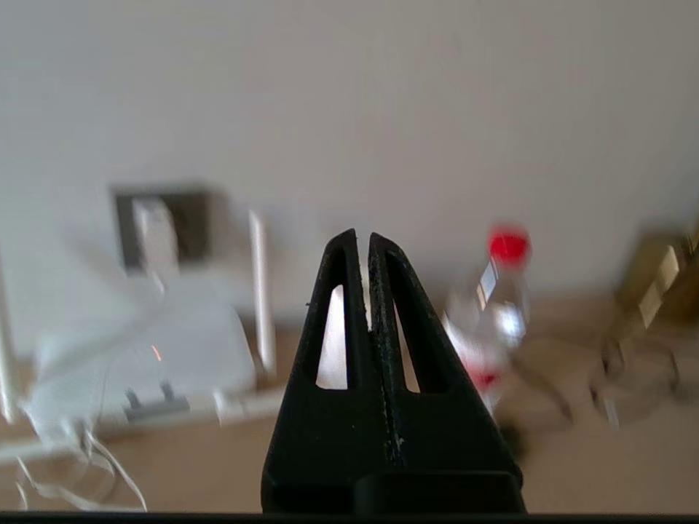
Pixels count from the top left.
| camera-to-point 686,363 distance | 613 mm |
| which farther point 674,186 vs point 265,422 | point 674,186 |
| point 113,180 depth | 438 mm |
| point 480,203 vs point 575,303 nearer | point 480,203 |
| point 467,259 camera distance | 637 mm |
